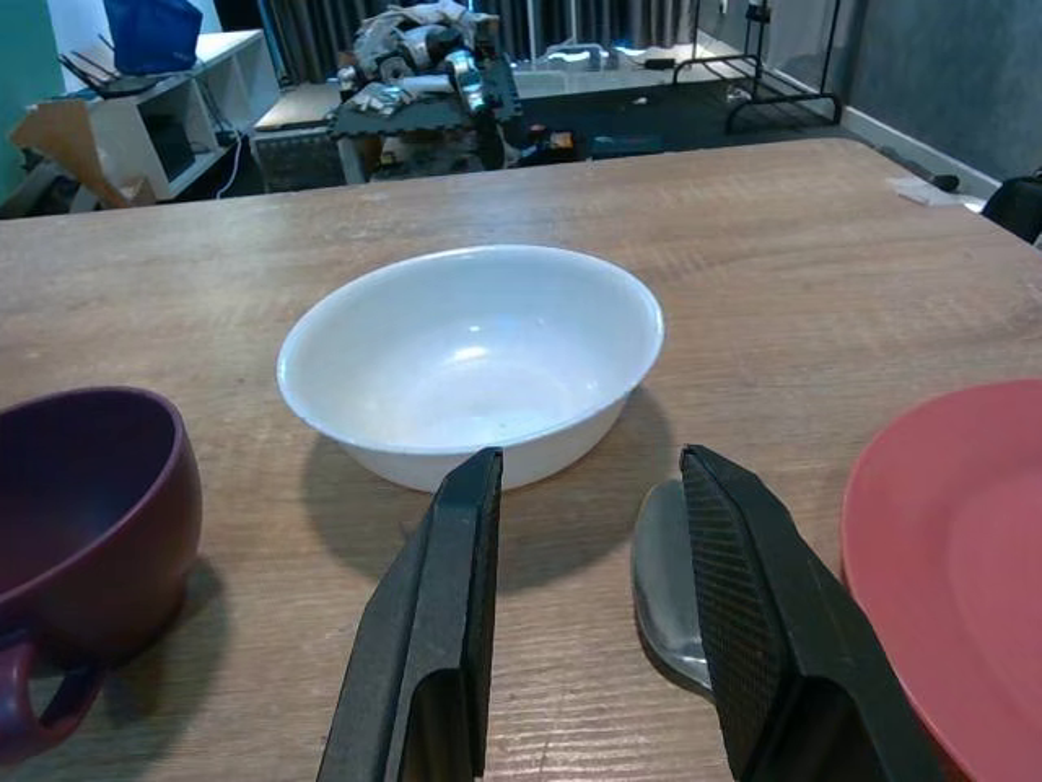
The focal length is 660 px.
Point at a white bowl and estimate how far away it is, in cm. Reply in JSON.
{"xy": [474, 352], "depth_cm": 32.6}
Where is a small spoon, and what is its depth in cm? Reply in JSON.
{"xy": [668, 571], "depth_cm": 20.0}
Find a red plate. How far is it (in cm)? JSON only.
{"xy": [953, 554], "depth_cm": 21.3}
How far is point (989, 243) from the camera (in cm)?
40.0
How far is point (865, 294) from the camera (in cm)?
36.5
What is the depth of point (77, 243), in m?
0.538
